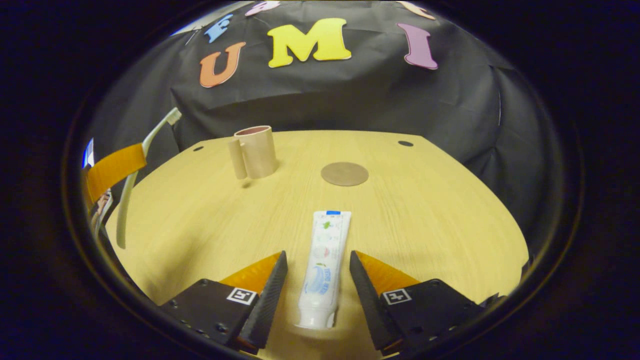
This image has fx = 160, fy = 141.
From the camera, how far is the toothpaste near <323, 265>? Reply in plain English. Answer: The range from the camera to the toothpaste near <323, 265> is 13.7 cm.
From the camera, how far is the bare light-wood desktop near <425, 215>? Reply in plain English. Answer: The range from the camera to the bare light-wood desktop near <425, 215> is 19.8 cm.
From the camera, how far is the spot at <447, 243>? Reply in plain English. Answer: The range from the camera to the spot at <447, 243> is 14.9 cm.
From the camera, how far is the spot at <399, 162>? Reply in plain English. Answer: The range from the camera to the spot at <399, 162> is 34.2 cm.
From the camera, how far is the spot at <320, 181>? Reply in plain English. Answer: The range from the camera to the spot at <320, 181> is 28.8 cm.
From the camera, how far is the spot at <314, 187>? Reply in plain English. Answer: The range from the camera to the spot at <314, 187> is 27.3 cm.
